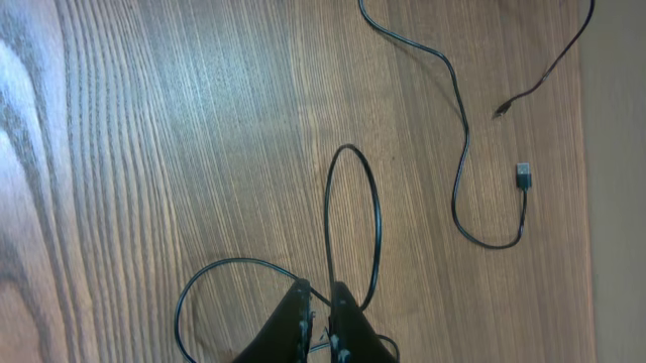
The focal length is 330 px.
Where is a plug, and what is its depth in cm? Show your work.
Location: (523, 172)
Endpoints: (522, 163), (524, 190)
Size in the image = √((524 − 522)² + (190 − 163)²) = 27 px
Real size ≈ 3.1 cm
Depth = focal length × real size ÷ size in the image = 330 × 3.1 ÷ 27 = 37.9 cm
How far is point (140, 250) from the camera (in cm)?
26.5
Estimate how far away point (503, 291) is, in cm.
39.5
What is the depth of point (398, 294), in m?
0.347
